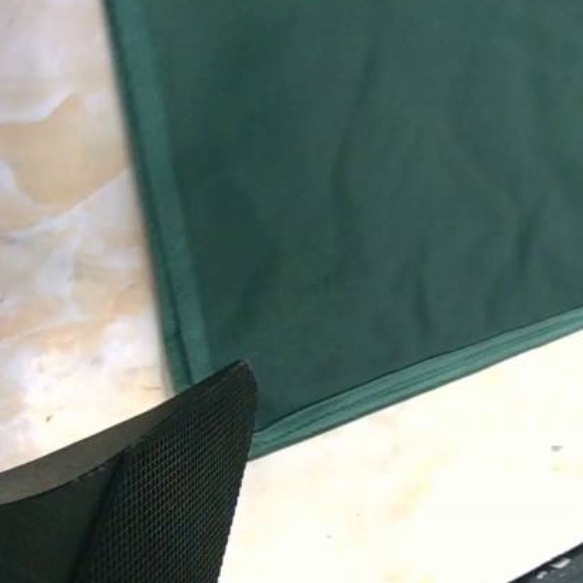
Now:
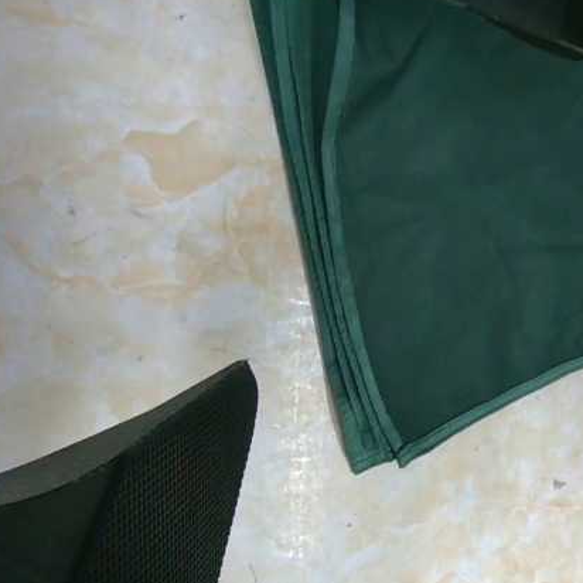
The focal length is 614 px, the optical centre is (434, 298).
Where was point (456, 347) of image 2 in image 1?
[444, 330]
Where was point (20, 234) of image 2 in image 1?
out of view
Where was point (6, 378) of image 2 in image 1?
out of view
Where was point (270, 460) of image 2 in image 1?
hidden
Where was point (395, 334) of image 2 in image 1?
[371, 329]
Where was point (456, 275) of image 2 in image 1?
[443, 247]
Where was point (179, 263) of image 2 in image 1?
[80, 295]
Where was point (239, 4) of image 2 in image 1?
out of view
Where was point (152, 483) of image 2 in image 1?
on the gripper
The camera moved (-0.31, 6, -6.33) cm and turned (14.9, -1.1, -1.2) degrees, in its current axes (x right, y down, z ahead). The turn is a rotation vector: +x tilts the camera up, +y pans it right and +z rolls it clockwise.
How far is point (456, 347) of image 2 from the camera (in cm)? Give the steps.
Same point in image 1: (444, 330)
Lens distortion: small
Without the rotation = (444, 330) rotated by (-14.9, 1.1, 1.2) degrees = (454, 497)
Parallax in y = 497 - 347 = 150 px
Pixels from centre = 497 - 298 = 199 px
Depth = (focal length * move down - pixels from centre * move ahead) / parallax = (614 * 6 - 199 * (-6.33)) / 150 = (3684 - (-1259.67)) / 150 = 4943.67 / 150 = 33.0 cm
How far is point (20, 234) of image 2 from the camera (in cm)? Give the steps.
Same point in image 1: out of view, so can't triangulate
Depth by eye: about 21.8 cm
